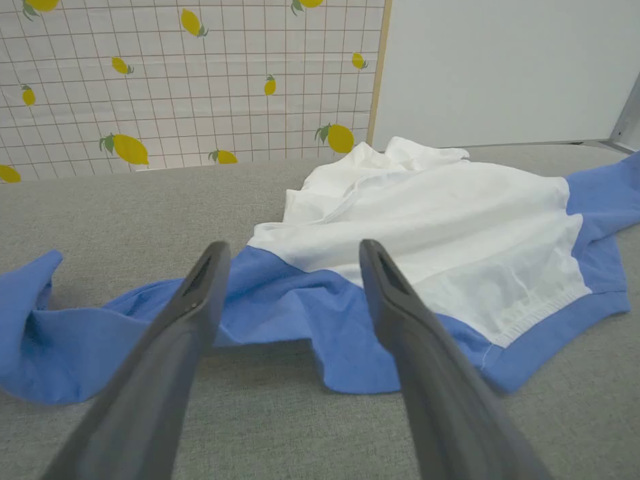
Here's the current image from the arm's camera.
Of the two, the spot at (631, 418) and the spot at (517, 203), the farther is the spot at (517, 203).
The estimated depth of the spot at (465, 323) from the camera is 24 centimetres.
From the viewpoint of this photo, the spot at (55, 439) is 17 centimetres away.
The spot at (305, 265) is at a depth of 26 centimetres.
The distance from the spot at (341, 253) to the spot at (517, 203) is 19 centimetres.
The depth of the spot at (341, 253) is 27 centimetres.
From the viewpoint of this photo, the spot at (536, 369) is 23 centimetres away.
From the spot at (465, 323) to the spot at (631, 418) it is 11 centimetres.
